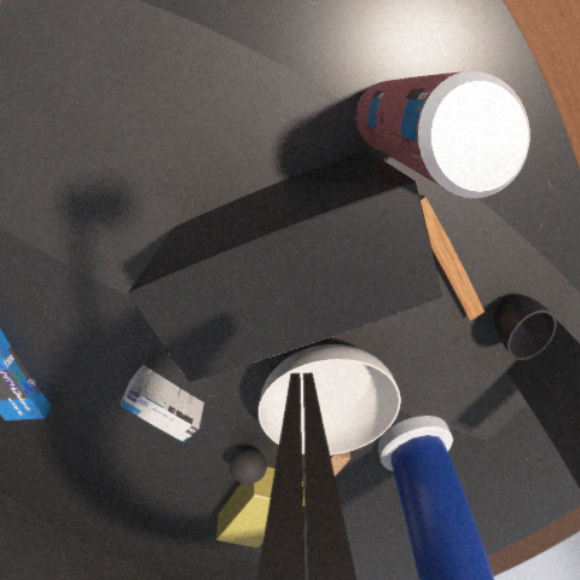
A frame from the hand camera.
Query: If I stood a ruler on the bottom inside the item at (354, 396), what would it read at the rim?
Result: 3.9 cm
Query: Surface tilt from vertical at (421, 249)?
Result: 90 degrees
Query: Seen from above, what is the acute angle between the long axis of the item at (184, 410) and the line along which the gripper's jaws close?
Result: 44 degrees
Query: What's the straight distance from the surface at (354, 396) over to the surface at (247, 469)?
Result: 14.2 cm
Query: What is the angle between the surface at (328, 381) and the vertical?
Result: 90 degrees
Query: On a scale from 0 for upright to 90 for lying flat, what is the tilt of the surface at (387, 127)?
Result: 0 degrees
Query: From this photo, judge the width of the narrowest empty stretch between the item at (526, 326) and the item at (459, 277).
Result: 1.5 cm
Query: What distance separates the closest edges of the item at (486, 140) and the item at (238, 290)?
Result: 0.4 cm
